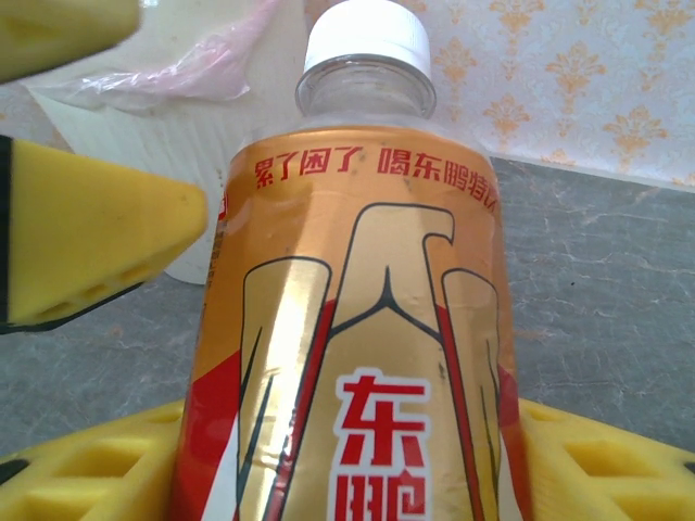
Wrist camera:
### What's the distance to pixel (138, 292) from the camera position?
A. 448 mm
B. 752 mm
A.

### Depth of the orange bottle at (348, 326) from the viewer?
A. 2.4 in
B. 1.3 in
A.

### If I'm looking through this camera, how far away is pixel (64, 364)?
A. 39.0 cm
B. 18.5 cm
A.

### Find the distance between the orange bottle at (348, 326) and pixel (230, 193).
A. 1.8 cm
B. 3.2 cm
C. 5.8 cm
B.

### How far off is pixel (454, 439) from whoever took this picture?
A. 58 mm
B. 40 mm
A.

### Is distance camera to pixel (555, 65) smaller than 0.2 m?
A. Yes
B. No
B.

